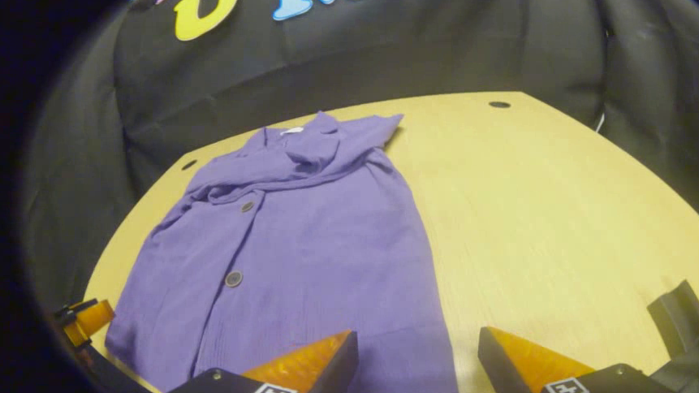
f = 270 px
Estimate depth: pixel <511, 164>. A rough figure will do. Use a full sentence.
Judging by eye, pixel <511, 164> is 0.28 metres from the camera.
Estimate depth: pixel <335, 250>. A rough figure will do. Use a full sentence.
Judging by eye, pixel <335, 250> is 0.23 metres from the camera.
Estimate depth: pixel <227, 104>. A rough figure will do. Use a full sentence.
Judging by eye, pixel <227, 104> is 0.71 metres from the camera.
Estimate depth: pixel <391, 55>. A rough figure will do. Use a full sentence.
Judging by eye, pixel <391, 55> is 0.58 metres from the camera.
Estimate depth: pixel <487, 245>. A rough figure will do. Use a full sentence.
Judging by eye, pixel <487, 245> is 0.19 metres from the camera.
Estimate depth: pixel <571, 152>. A rough figure will do. Use a full sentence.
Judging by eye, pixel <571, 152> is 0.28 metres from the camera.
